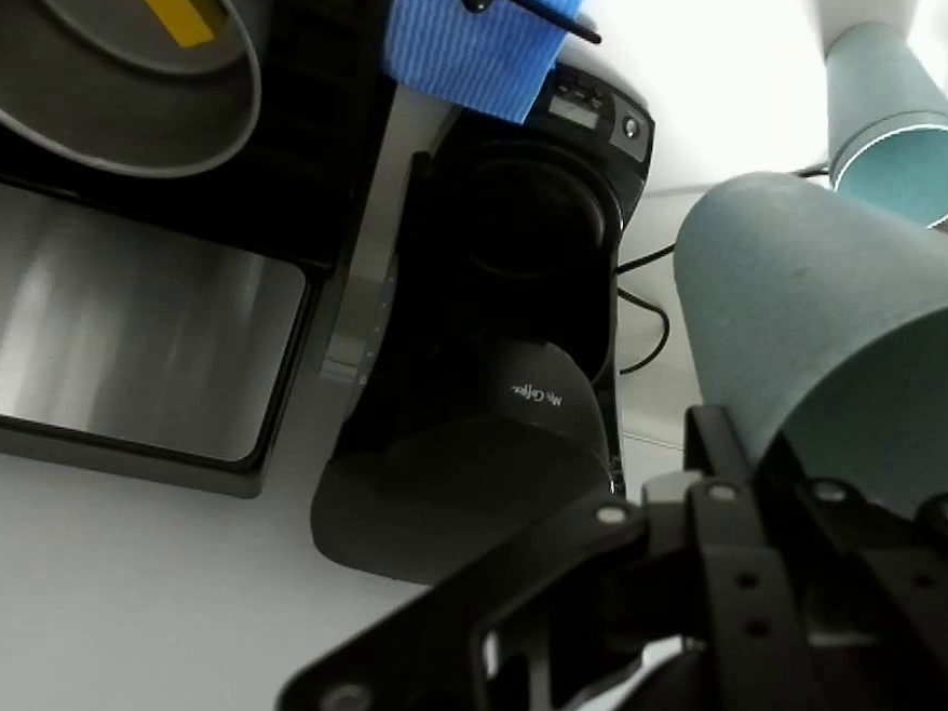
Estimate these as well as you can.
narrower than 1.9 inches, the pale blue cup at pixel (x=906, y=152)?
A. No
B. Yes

A. No

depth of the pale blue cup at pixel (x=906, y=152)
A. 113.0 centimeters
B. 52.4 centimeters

B. 52.4 centimeters

